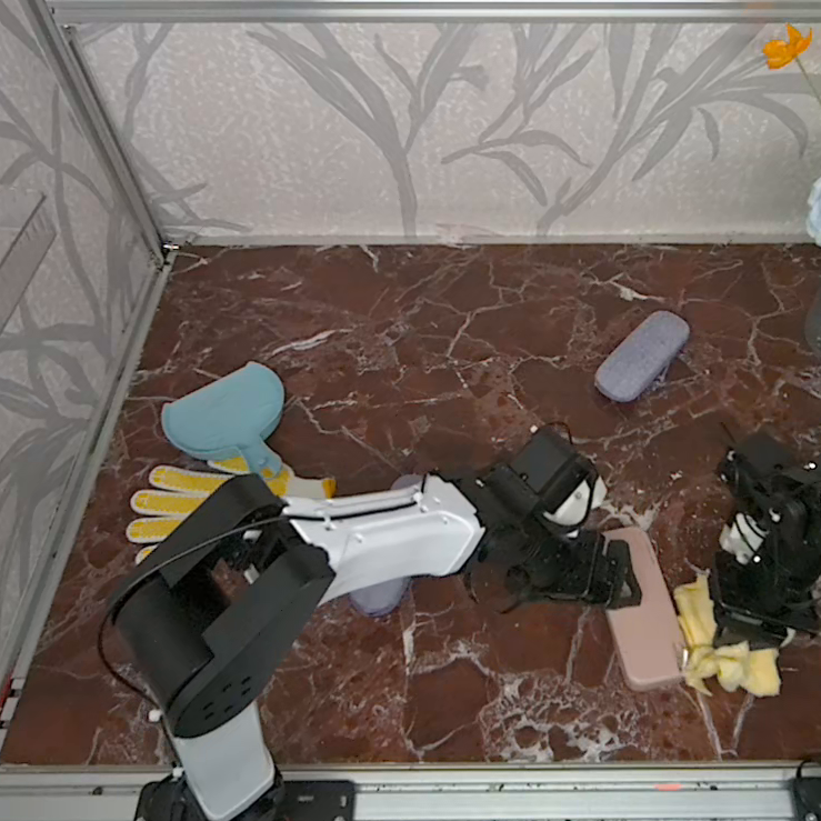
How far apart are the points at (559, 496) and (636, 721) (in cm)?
26.6
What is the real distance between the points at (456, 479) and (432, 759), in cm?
32.5
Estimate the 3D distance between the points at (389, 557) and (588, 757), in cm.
37.8
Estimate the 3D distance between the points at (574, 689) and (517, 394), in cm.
36.5
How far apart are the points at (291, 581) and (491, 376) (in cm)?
63.0
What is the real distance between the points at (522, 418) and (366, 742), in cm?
40.6
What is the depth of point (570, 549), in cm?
78.5
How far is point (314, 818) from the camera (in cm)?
75.1
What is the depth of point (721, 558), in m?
0.79
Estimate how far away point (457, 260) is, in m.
1.22
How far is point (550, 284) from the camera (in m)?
1.19
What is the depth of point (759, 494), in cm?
70.3
